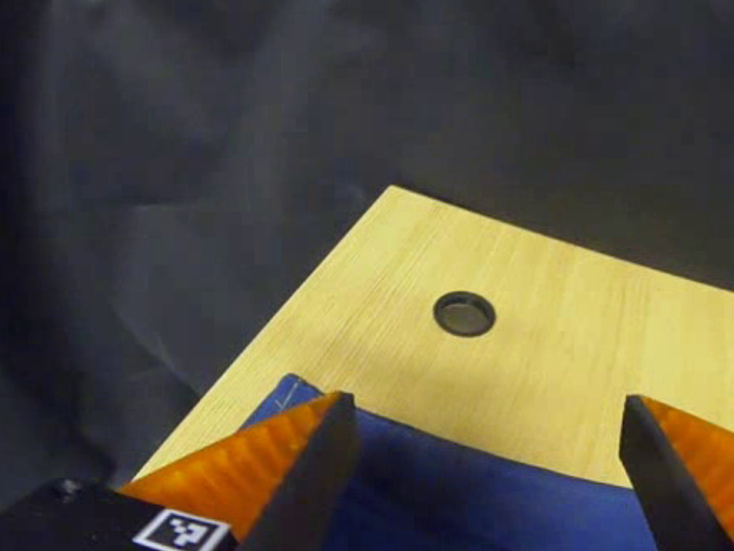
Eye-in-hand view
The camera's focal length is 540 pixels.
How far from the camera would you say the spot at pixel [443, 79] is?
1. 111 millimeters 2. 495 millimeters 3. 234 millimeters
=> 2. 495 millimeters
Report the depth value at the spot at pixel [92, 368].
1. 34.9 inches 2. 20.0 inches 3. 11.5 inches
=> 1. 34.9 inches
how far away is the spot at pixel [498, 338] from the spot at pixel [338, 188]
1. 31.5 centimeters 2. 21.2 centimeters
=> 1. 31.5 centimeters
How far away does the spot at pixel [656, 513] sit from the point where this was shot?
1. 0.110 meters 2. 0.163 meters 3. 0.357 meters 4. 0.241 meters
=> 1. 0.110 meters
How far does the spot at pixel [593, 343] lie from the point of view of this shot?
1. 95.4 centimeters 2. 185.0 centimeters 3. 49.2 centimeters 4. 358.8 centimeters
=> 3. 49.2 centimeters
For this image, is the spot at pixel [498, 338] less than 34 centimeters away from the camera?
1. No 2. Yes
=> 1. No
